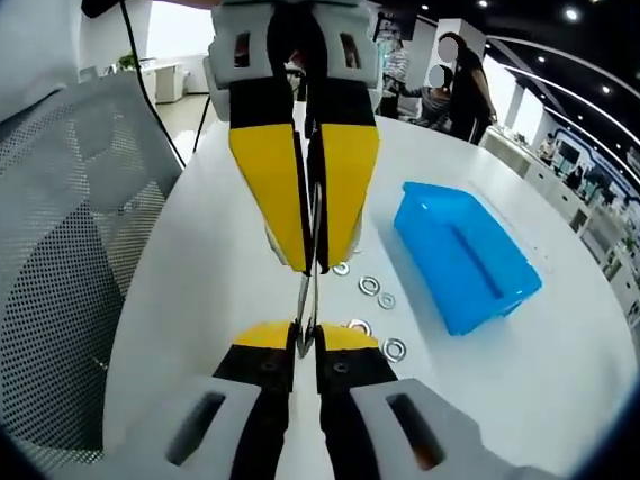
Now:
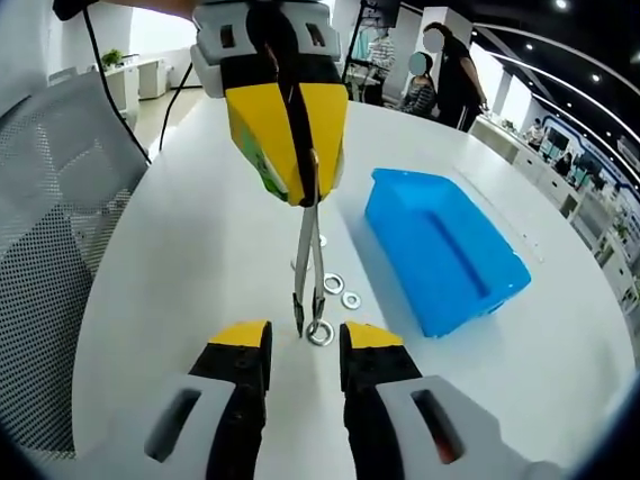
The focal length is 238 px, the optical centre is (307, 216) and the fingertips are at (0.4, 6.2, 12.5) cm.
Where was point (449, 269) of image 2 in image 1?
[468, 275]
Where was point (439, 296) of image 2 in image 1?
[464, 297]
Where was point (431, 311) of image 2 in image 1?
[454, 312]
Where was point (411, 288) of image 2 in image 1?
[437, 291]
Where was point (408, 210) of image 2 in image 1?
[433, 221]
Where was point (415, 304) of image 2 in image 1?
[441, 305]
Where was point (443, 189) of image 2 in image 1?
[464, 203]
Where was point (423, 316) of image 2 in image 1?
[448, 316]
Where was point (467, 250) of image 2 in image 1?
[484, 259]
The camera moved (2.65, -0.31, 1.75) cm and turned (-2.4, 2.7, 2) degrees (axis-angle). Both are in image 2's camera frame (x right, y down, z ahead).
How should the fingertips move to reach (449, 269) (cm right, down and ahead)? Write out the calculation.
Match in image 1: (468, 275)
Lens distortion: too large to triangulate
Estimated depth ≈ 20.8 cm
Right of the camera ≈ 14.5 cm
Down from the camera ≈ 5.4 cm
From the fingertips = (right, down, depth) - fingertips = (14.5, 5.4, 20.8) - (0.4, 6.2, 12.5) = (14.1, -0.8, 8.3) cm
Between the fingers? no
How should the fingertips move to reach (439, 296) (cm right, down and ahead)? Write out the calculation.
Match in image 1: (464, 297)
Lens distortion: too large to triangulate
Estimated depth ≈ 14.0 cm
Right of the camera ≈ 9.1 cm
Down from the camera ≈ 5.5 cm
From the fingertips = (right, down, depth) - fingertips = (9.1, 5.5, 14.0) - (0.4, 6.2, 12.5) = (8.7, -0.7, 1.5) cm
Between the fingers? no
